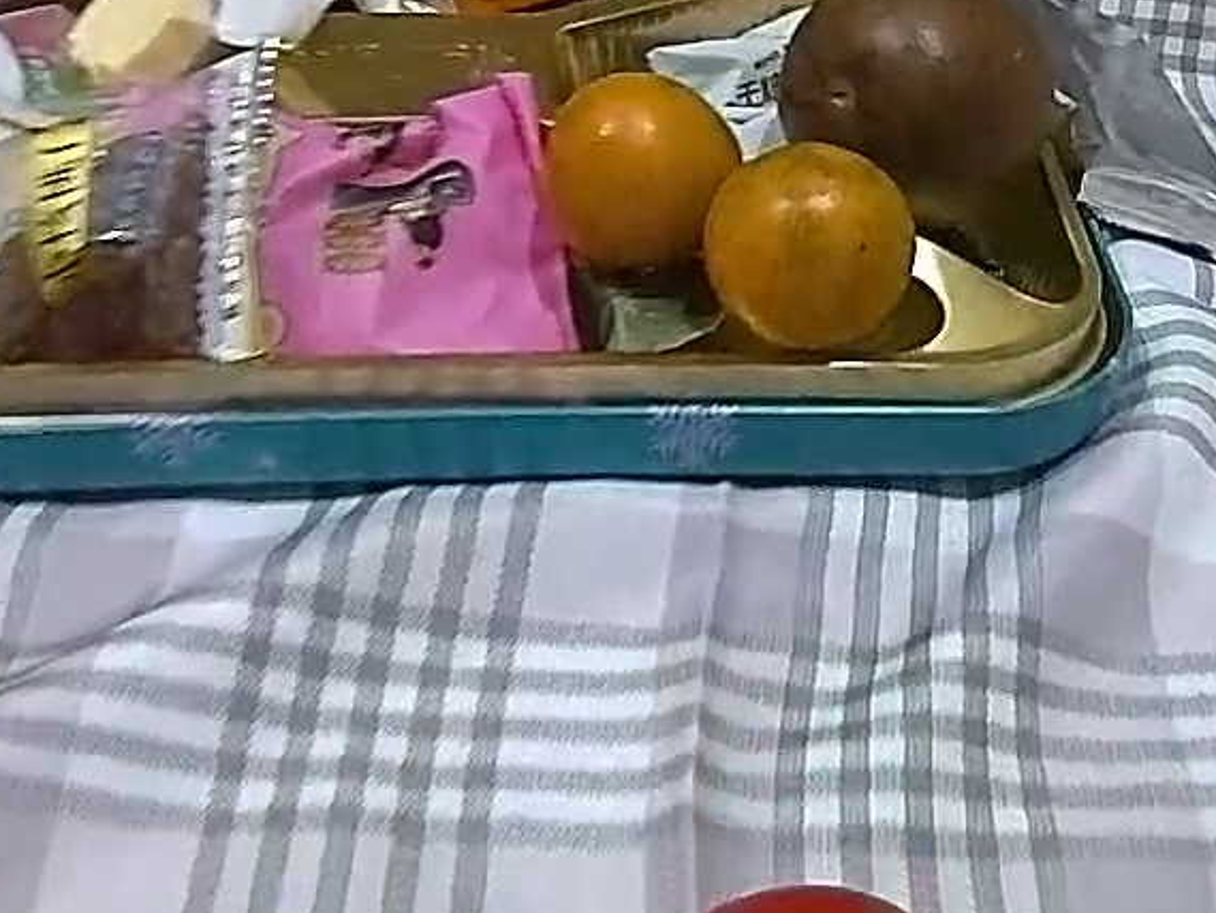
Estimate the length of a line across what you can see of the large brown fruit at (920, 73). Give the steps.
Physical span: about 6.2 cm
Edges: (801, 20), (1057, 134)
Span in pixels = sqrt((1057 - 801)^2 + (134 - 20)^2) = 280 px
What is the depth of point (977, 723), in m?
0.278
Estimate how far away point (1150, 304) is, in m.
0.351
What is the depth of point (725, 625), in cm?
28.9
